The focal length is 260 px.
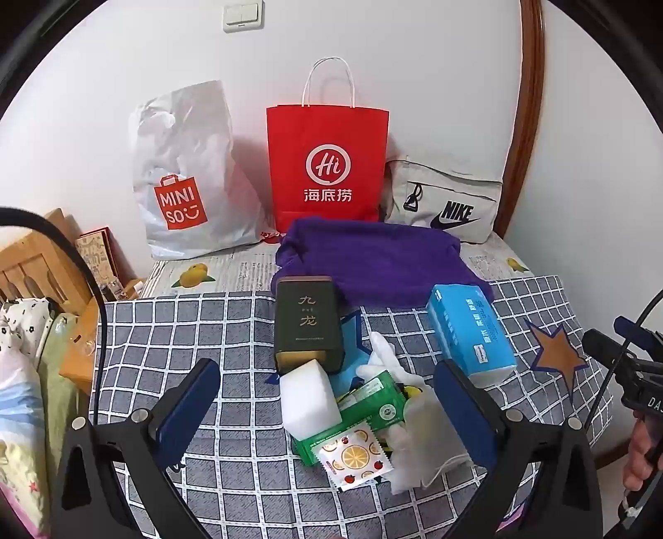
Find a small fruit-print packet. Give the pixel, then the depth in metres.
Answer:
(352, 456), 0.213 metres

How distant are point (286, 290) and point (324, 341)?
3.57 inches

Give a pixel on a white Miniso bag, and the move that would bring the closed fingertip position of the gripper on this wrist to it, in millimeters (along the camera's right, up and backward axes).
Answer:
[182,178], offset (-234, 212, -205)

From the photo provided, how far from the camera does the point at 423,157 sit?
1.613 ft

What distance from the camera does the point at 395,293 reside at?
38.2 cm

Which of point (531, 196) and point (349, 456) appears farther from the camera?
point (531, 196)

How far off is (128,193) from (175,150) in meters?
0.38

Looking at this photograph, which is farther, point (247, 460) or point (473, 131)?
point (473, 131)

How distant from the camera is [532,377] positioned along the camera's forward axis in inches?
11.31

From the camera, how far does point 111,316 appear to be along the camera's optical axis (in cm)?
32.0

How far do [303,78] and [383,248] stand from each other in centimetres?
43.3

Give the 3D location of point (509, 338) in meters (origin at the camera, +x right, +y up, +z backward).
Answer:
(0.319, -0.088, -0.358)

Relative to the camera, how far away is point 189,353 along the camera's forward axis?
314 mm

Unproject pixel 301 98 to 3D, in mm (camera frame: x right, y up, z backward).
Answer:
(-59, 432, -460)

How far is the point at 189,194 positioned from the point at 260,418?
13.95 inches

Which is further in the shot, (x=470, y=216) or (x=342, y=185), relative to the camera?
(x=470, y=216)

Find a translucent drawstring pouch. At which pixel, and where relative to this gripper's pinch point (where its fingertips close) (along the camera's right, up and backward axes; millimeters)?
[427, 439], offset (103, -119, -81)

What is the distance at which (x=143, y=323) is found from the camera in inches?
13.15

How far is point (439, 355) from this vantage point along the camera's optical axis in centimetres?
33.9

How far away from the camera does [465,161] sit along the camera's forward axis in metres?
0.60

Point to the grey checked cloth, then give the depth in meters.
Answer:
[231,331], 0.343 meters

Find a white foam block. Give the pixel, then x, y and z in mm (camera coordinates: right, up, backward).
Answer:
(306,392), at (-20, -103, -238)

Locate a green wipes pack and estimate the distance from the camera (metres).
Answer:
(359, 415), 0.232 metres
